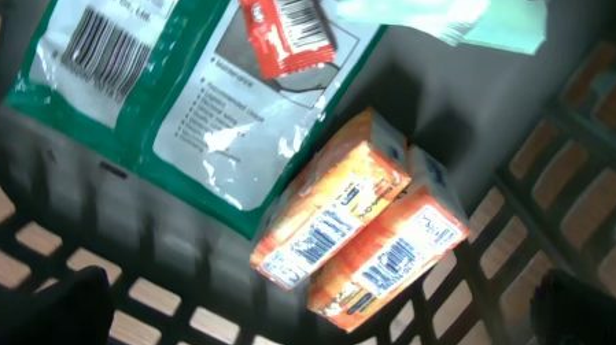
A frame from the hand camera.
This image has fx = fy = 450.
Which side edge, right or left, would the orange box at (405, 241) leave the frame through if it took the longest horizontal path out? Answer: left
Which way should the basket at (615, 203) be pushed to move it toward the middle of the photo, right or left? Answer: left
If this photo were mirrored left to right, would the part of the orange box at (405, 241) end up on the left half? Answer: yes
